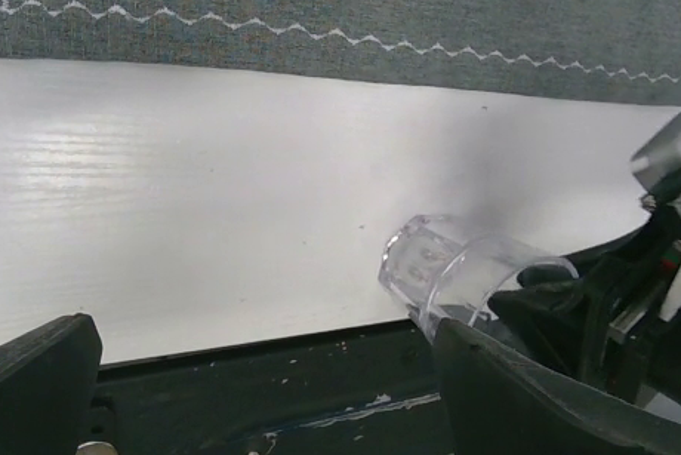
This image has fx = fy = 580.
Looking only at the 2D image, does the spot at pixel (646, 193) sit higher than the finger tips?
yes
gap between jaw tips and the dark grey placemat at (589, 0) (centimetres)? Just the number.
32.5
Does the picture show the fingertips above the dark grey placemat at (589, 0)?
no
